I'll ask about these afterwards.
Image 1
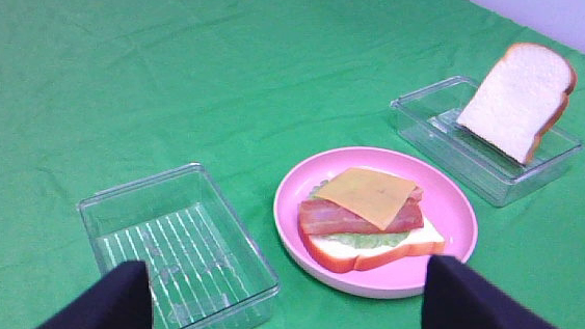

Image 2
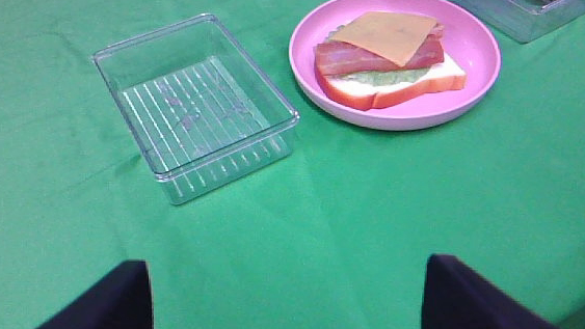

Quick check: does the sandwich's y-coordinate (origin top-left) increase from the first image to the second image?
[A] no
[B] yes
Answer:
A
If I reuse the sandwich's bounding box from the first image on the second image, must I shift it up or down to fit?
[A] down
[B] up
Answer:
B
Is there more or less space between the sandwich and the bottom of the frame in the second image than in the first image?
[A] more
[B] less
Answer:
A
